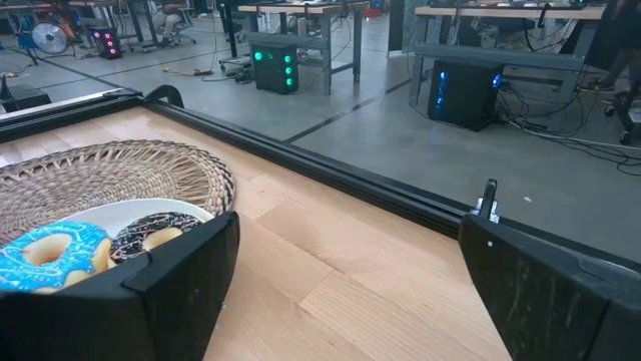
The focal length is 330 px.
[request] Lateral offset, tool tip to the chocolate donut @ (150, 236) (mm)?
[reply] Left: 159 millimeters
[request] Euclidean distance, fingertips → the cyan donut @ (50, 250) (mm)?
[reply] About 287 millimeters
[request] How much farther forward along the approach axis is the chocolate donut @ (150, 236) than the fingertips (mm)?
[reply] About 154 millimeters
[request] For pointing straight at the chocolate donut @ (150, 236), is the needed shift up or down in the camera frame?
[reply] Down
